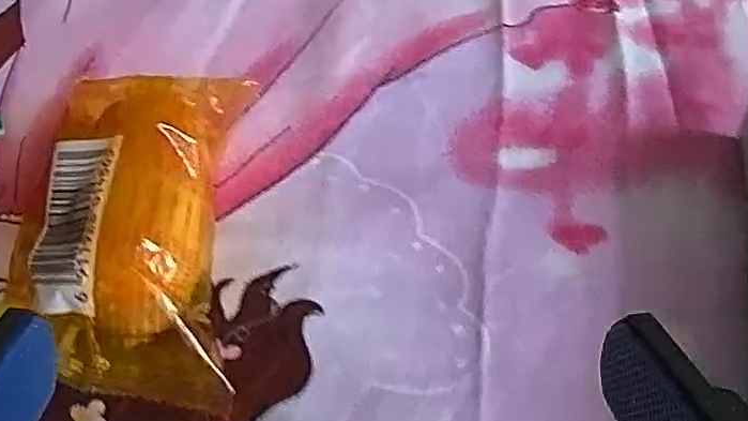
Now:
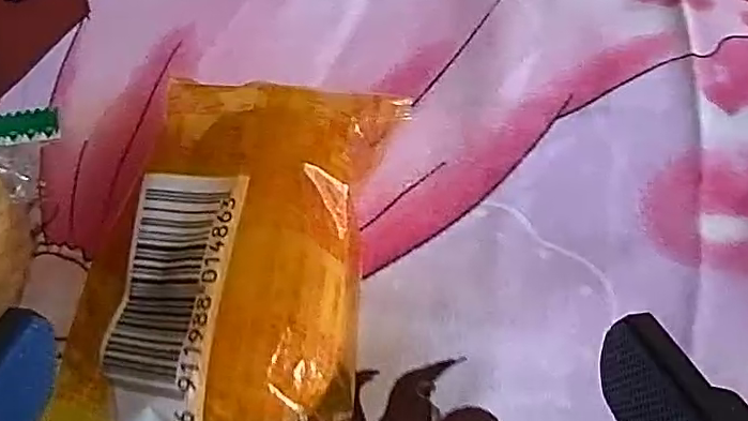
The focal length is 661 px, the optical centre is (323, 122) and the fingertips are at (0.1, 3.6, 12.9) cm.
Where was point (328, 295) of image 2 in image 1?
[180, 213]
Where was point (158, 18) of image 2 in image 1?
[77, 40]
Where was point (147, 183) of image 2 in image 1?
[58, 149]
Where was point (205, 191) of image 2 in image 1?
[95, 149]
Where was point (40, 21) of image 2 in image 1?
out of view
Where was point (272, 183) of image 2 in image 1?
[138, 139]
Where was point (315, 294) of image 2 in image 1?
[168, 211]
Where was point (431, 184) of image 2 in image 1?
[279, 144]
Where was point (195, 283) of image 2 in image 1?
[87, 208]
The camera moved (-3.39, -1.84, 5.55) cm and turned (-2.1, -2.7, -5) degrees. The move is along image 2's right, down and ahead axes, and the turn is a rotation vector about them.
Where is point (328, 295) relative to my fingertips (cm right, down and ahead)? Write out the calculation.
Same point in image 1: (180, 213)
Lens distortion: small
Corrected for the turn = (180, 213) rotated by (2.1, 2.7, 5) degrees = (207, 176)
Shift in x = 207 - 328 = -121 px
Pixels from centre = 207 - 323 = -116 px
Depth = (focal length * move right - pixels from centre * move ahead) / shift = (661 * (-3.39) - (-116) * 5.55) / (-121) = (-2240.79 - (-643.8)) / (-121) = -1596.99 / (-121) = 13.2 cm
Right of the camera = (x - centre x) * depth / focal length = (328 - 323) * 13.2 / 661 = 0.1 cm
Down from the camera = (y - centre y) * depth / focal length = (295 - 122) * 13.2 / 661 = 3.5 cm
From the fingertips = (right, down, depth) - fingertips = (0.1, 3.5, 13.2) - (0.1, 3.6, 12.9) = (0.0, -0.1, 0.3) cm
Between the fingers? yes
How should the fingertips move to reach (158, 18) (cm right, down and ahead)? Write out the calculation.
Same point in image 1: (77, 40)
Lens distortion: too large to triangulate
Depth ~ 21.8 cm
Right of the camera ~ -5.6 cm
Down from the camera ~ -3.5 cm
From the fingertips = (right, down, depth) - fingertips = (-5.6, -3.5, 21.8) - (0.1, 3.6, 12.9) = (-5.7, -7.1, 8.9) cm
Between the fingers? no
